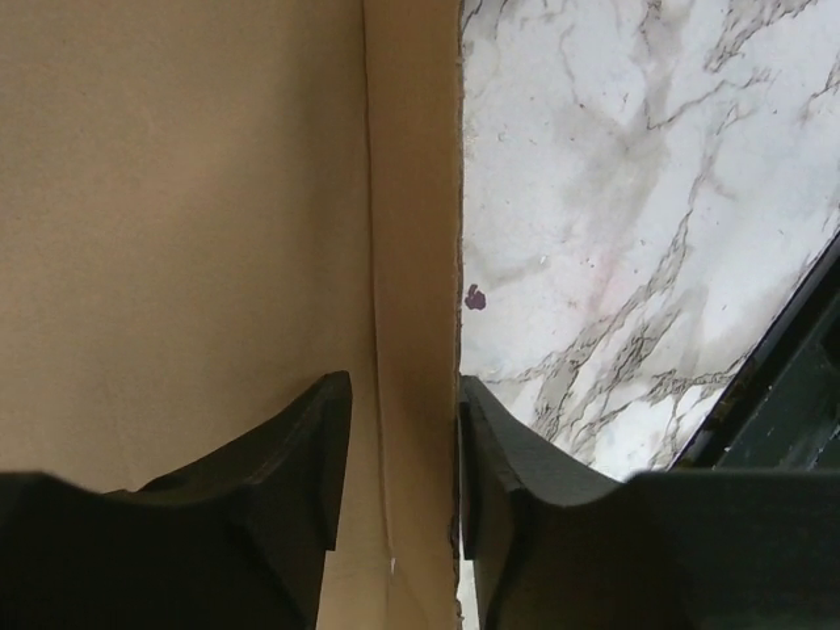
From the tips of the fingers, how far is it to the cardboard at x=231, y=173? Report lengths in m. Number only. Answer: 0.076
